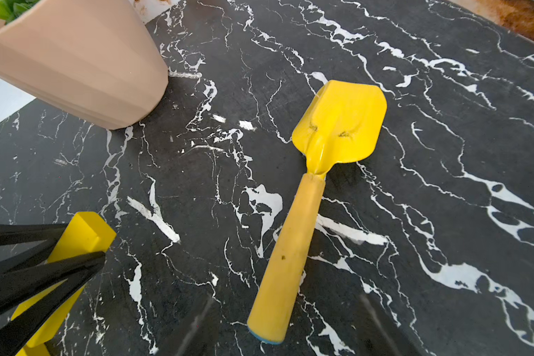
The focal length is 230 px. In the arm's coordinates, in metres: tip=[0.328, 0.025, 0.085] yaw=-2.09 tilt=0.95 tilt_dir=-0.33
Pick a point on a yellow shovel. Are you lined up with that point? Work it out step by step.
Yellow shovel: at (339, 122)
Spot straight below the gripper: (315, 302)
Offset right in the picture ≈ 0.028 m
Offset up in the picture ≈ 0.115 m
Picture right, in the arm's axes = (cos(yaw), sin(yaw)) = (cos(-2.09), sin(-2.09)) = (-0.496, -0.868)
Picture up, in the arm's axes = (-sin(yaw), cos(yaw)) = (0.868, -0.496)
Move = offset right × picture right + offset up × picture up = 0.028 × (-0.496, -0.868) + 0.115 × (0.868, -0.496) = (0.086, -0.081) m
Goal = tip + move = (0.328, 0.025) + (0.086, -0.081) = (0.414, -0.056) m
Distance to move = √(0.086² + (-0.081)²) = 0.118 m
Lined up (within 0.02 m)? 0.118 ≥ 0.02, so no
